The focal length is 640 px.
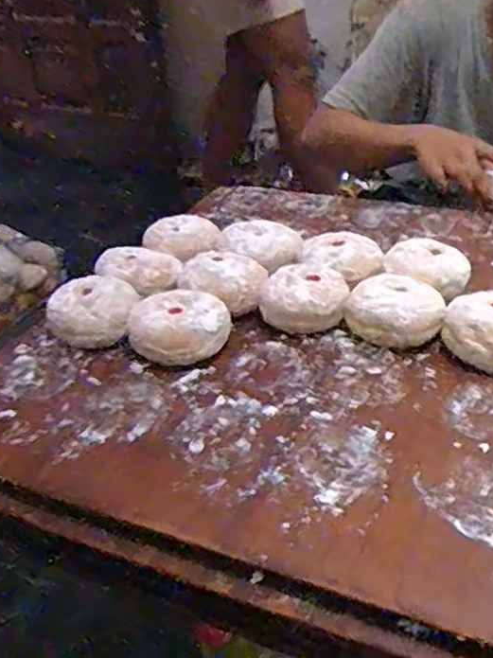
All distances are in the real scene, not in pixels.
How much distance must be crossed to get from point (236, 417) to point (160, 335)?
94 mm

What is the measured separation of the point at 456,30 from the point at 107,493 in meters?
0.947

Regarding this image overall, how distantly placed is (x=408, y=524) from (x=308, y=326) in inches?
8.69

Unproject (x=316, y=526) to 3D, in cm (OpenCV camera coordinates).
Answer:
(4.4, 12.4, 39.4)

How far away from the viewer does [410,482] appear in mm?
417

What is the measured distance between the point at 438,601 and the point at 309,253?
14.37 inches

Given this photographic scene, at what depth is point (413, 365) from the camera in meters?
0.526

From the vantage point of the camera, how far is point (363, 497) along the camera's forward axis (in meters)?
0.411

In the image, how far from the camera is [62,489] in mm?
440

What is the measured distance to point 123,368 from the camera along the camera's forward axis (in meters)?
0.548

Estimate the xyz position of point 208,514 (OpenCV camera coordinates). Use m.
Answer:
(-0.025, 0.120, 0.409)

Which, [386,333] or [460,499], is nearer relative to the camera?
[460,499]

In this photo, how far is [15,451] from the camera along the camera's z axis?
475 mm

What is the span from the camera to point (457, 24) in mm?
1034

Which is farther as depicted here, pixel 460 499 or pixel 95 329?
pixel 95 329

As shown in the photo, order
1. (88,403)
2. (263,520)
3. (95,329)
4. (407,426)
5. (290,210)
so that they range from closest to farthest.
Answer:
1. (263,520)
2. (407,426)
3. (88,403)
4. (95,329)
5. (290,210)

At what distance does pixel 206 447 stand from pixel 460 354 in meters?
0.219

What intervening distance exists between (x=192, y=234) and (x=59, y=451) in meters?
0.311

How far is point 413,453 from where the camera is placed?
0.441 metres

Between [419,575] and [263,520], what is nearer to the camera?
[419,575]

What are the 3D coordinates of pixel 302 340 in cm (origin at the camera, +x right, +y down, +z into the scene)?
(5.0, 1.0, 56.5)

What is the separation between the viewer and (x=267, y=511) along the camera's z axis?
16.03 inches

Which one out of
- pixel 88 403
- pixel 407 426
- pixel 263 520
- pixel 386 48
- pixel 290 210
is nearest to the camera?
pixel 263 520
